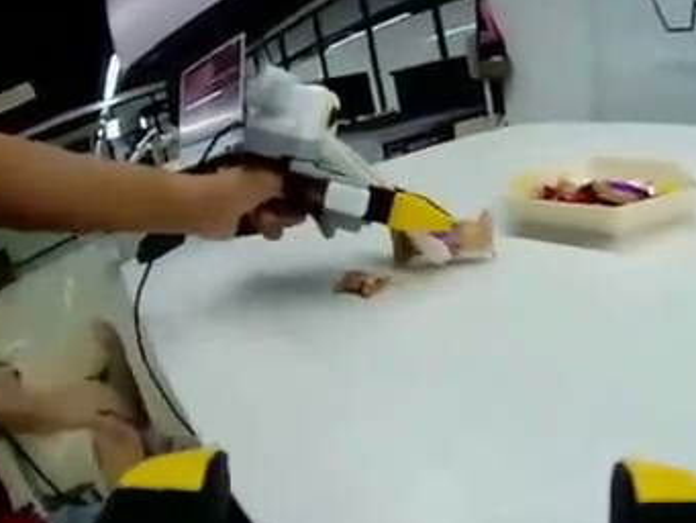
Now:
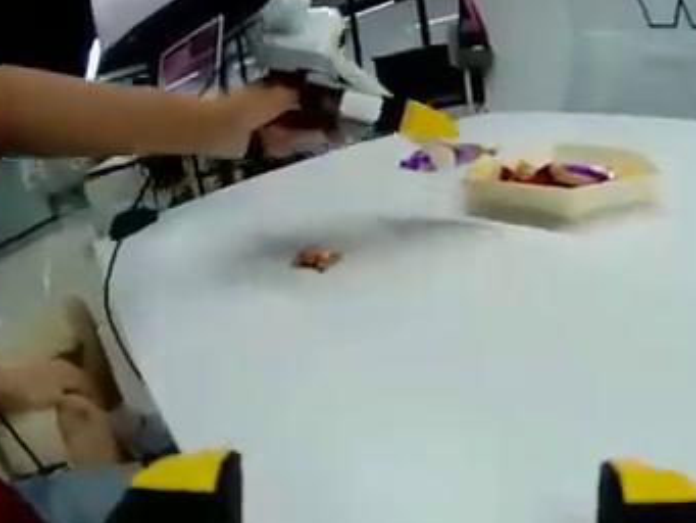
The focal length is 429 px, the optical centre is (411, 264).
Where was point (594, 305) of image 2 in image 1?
[648, 328]
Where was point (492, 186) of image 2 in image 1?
[535, 206]
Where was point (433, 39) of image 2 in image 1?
[451, 51]
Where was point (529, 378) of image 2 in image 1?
[592, 409]
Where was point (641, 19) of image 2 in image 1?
[658, 24]
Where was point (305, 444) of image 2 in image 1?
[365, 486]
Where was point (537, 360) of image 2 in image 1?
[598, 389]
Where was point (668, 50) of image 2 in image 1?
[686, 54]
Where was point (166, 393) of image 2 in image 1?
[208, 430]
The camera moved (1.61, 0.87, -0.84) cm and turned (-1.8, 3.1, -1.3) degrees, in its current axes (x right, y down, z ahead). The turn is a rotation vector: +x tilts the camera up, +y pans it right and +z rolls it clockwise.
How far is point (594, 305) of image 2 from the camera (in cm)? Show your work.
Same point in image 1: (648, 328)
Lens distortion: too large to triangulate
Estimated depth ≈ 23.5 cm
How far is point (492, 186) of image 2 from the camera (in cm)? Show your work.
Same point in image 1: (535, 206)
Lens distortion: small
Without the rotation = (535, 206) rotated by (1.8, -3.1, 1.3) degrees = (512, 196)
Parallax in x = 512 − 492 = 20 px
Pixels from centre = 512 − 411 = 101 px
Depth = (focal length × move right − pixels from centre × move ahead) ÷ parallax = (429 × 1.61 − 101 × (-0.84)) ÷ 20 = (690.69 − (-84.84)) ÷ 20 = 775.53 ÷ 20 = 38.8 cm
